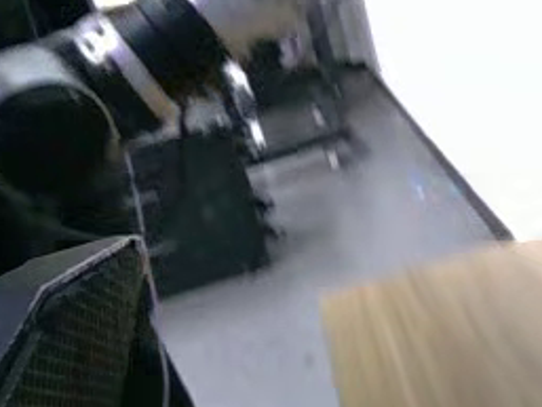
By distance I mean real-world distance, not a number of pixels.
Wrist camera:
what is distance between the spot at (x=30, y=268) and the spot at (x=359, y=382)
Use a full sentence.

The straight-line distance between the spot at (x=30, y=268) and the spot at (x=359, y=382) is 52.5 centimeters.

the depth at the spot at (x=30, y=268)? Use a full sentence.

Seen from the camera, the spot at (x=30, y=268) lies at a depth of 8.8 centimeters.

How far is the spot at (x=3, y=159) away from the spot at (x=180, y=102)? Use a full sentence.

A straight line from the spot at (x=3, y=159) to the spot at (x=180, y=102) would be 9.5 centimeters long.

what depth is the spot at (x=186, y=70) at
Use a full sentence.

The range from the camera to the spot at (x=186, y=70) is 44.6 centimeters.

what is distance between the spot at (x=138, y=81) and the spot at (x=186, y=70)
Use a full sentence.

The actual distance between the spot at (x=138, y=81) and the spot at (x=186, y=70) is close to 2.6 centimeters.

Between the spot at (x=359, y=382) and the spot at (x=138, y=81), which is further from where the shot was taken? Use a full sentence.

Of the spot at (x=138, y=81) and the spot at (x=359, y=382), the camera is farther from the spot at (x=359, y=382).

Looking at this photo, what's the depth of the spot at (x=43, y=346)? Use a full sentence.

The distance between the lens and the spot at (x=43, y=346) is 7.4 centimeters.

